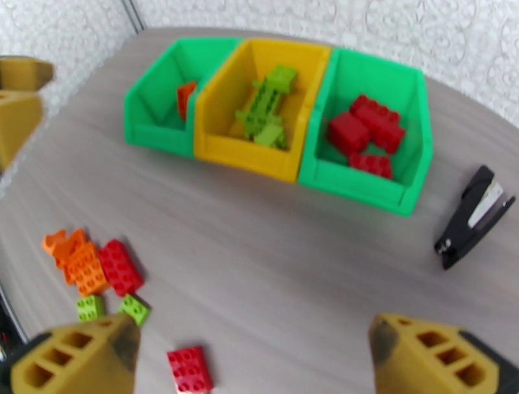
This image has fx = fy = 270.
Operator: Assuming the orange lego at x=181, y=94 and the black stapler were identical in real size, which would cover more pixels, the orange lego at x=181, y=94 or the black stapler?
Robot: the black stapler
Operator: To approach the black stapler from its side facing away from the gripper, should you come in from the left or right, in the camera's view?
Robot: right
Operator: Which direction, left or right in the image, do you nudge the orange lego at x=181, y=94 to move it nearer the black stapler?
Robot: right
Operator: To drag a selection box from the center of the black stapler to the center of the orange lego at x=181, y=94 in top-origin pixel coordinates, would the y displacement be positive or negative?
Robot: negative
